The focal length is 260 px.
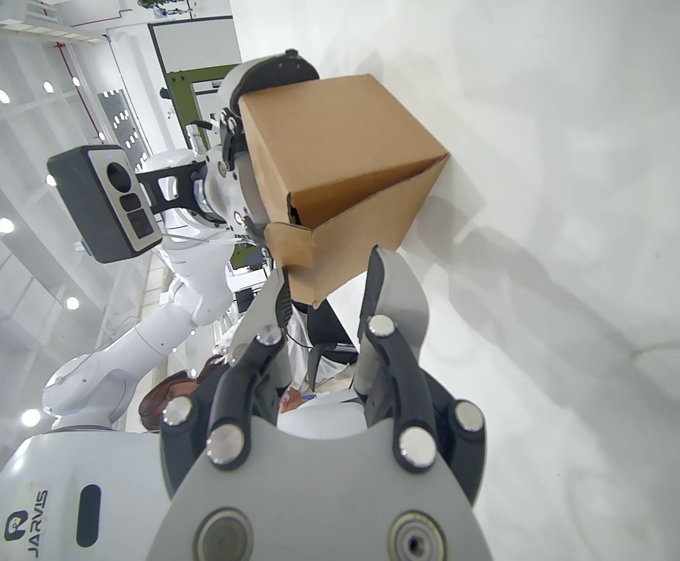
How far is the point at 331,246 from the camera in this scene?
0.393 ft

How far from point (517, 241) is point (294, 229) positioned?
0.091 meters

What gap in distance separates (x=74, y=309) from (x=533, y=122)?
20.899 ft

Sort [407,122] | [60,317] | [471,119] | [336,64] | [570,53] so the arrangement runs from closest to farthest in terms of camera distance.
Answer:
[570,53] < [471,119] < [407,122] < [336,64] < [60,317]

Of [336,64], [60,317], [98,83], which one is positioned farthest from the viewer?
[98,83]

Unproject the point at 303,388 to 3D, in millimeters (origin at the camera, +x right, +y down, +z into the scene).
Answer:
(-102, 439, 916)

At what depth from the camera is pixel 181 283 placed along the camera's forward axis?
1.651ft

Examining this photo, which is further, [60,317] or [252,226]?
[60,317]

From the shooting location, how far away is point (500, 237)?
0.104 m

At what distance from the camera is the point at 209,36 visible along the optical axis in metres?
1.193

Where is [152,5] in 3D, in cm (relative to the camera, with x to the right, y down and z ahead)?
(-326.2, -484.7, 413.4)

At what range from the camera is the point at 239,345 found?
0.089 m

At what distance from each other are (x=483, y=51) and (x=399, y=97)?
0.054 metres

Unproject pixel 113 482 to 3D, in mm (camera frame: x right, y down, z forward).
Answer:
(-288, 287, 302)

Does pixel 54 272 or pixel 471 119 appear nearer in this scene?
pixel 471 119

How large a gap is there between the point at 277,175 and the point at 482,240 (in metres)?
0.097

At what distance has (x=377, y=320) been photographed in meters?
0.085

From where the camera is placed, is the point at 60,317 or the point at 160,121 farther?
the point at 160,121

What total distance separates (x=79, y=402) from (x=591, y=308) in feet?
2.208

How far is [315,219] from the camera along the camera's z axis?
111 mm

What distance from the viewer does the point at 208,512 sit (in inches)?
1.75

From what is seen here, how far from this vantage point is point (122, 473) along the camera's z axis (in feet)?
1.034

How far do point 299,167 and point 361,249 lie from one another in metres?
0.056
